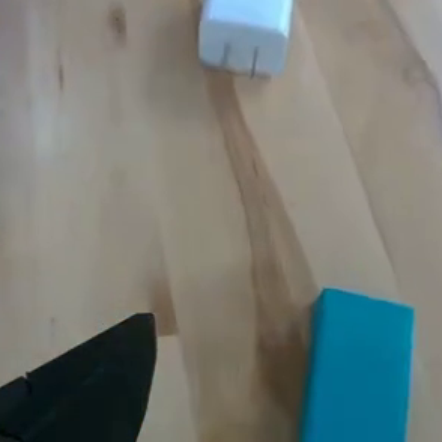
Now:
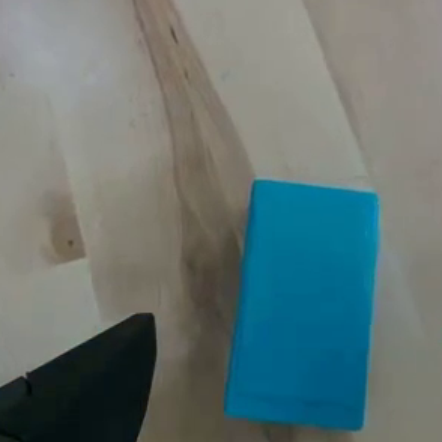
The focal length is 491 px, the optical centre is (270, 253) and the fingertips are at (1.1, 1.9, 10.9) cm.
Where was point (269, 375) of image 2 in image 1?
[335, 440]
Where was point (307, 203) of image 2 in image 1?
[364, 311]
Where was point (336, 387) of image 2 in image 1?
out of view
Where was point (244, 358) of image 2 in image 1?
[316, 426]
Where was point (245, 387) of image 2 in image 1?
out of view
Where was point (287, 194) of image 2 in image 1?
[349, 300]
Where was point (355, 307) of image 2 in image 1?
[400, 392]
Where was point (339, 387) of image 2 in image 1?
out of view
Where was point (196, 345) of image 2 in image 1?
[263, 414]
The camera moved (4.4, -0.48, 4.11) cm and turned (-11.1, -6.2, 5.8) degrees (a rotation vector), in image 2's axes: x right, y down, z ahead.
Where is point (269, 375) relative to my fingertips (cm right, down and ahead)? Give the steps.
Same point in image 1: (335, 440)
Lens distortion: small
Without the rotation = (335, 440) rotated by (11.1, 6.2, -5.8) degrees = (399, 330)
Shift in x = 399 - 269 = 130 px
Pixels from centre = 399 - 270 = 129 px
Depth = (focal length · move right - pixels from centre · move ahead) / shift = (491 · 4.4 - 129 · 4.11) / 130 = (2160.4 - 530.19) / 130 = 1630.21 / 130 = 12.5 cm
Right of the camera = (x - centre x) · depth / focal length = (269 - 270) · 12.5 / 491 = 0.0 cm
Down from the camera = (y - centre y) · depth / focal length = (375 - 253) · 12.5 / 491 = 3.1 cm
Offset = (right, down, depth) - fingertips = (0.0, 3.1, 12.5) - (1.1, 1.9, 10.9) = (-1.1, 1.2, 1.6) cm
Between the fingers? maybe
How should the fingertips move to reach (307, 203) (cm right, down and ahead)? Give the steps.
Same point in image 1: (364, 311)
Lens distortion: small
Without the rotation = (364, 311) rotated by (11.1, 6.2, -5.8) degrees = (421, 203)
Shift in x = 421 - 307 = 114 px
Pixels from centre = 421 - 270 = 151 px
Depth = (focal length · move right - pixels from centre · move ahead) / shift = (491 · 4.4 - 151 · 4.11) / 114 = (2160.4 - 620.61) / 114 = 1539.79 / 114 = 13.5 cm
Right of the camera = (x - centre x) · depth / focal length = (307 - 270) · 13.5 / 491 = 1.0 cm
Down from the camera = (y - centre y) · depth / focal length = (203 - 253) · 13.5 / 491 = -1.4 cm
Offset = (right, down, depth) - fingertips = (1.0, -1.4, 13.5) - (1.1, 1.9, 10.9) = (-0.1, -3.3, 2.6) cm
Between the fingers? no
